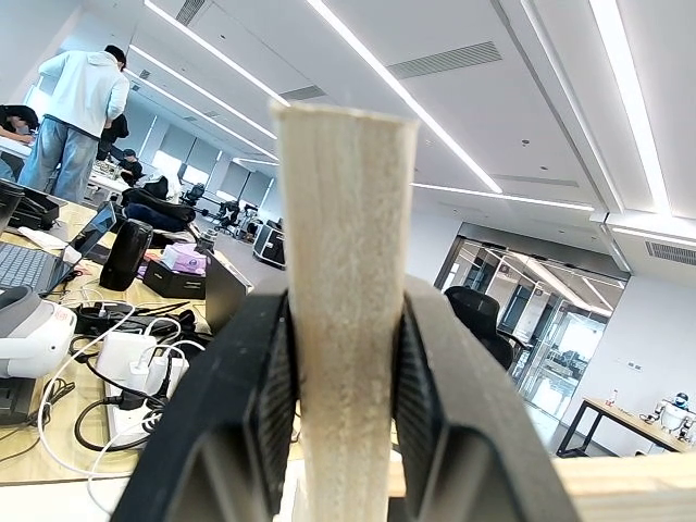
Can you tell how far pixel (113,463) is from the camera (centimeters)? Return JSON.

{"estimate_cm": 45.1}

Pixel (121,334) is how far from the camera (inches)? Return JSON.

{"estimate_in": 22.7}

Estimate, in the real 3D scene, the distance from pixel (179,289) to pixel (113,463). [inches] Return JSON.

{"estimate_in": 30.7}

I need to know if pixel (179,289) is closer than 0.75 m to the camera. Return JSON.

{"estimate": false}

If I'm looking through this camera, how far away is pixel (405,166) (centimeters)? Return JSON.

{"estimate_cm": 6.2}

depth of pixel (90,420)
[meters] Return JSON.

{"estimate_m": 0.505}

